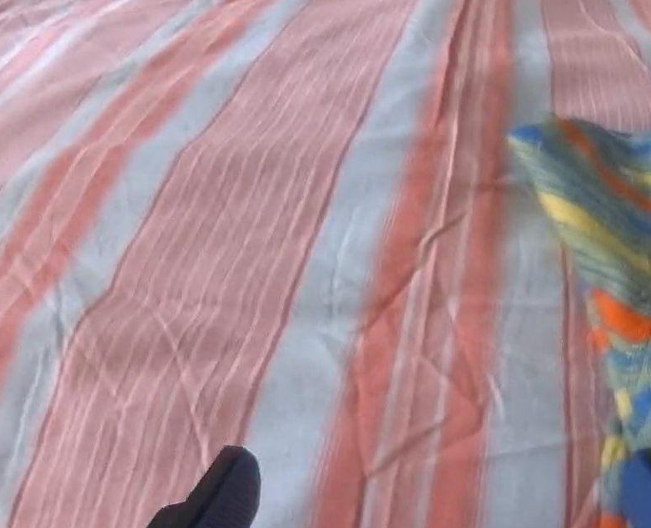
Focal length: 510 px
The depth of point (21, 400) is 7 inches.
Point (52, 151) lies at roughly 11 inches from the camera.
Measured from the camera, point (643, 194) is 8 inches away.
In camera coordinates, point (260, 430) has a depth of 6 inches.
